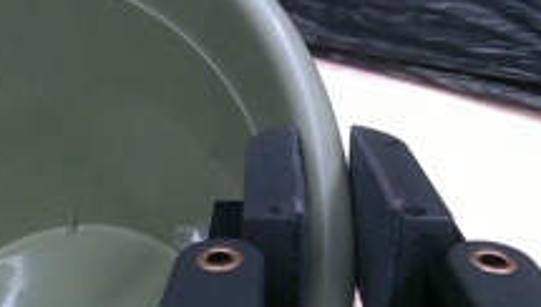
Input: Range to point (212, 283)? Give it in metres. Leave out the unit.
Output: 0.066
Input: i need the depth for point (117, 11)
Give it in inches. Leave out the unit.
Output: 7.4
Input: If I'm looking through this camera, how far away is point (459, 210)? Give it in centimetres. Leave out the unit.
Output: 31.4
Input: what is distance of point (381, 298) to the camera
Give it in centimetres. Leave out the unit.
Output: 8.2
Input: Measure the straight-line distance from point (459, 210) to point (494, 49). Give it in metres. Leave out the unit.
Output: 0.129
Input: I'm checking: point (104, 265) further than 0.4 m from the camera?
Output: no
